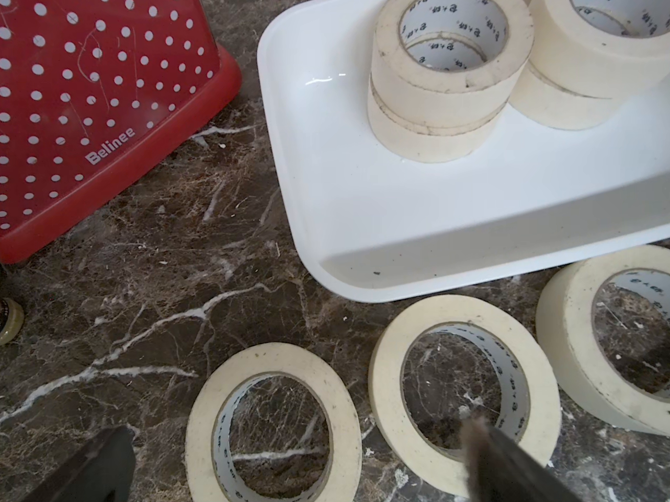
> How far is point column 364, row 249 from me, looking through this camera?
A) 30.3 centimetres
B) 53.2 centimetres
A) 30.3 centimetres
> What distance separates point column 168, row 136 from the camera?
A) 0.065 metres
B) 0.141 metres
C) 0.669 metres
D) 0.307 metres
D) 0.307 metres
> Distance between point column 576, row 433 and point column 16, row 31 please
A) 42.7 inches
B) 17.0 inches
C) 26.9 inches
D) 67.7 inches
B) 17.0 inches
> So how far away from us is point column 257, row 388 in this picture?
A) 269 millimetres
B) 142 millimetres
A) 269 millimetres
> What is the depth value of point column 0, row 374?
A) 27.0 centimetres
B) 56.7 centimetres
A) 27.0 centimetres
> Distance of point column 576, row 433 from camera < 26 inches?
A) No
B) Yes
B) Yes
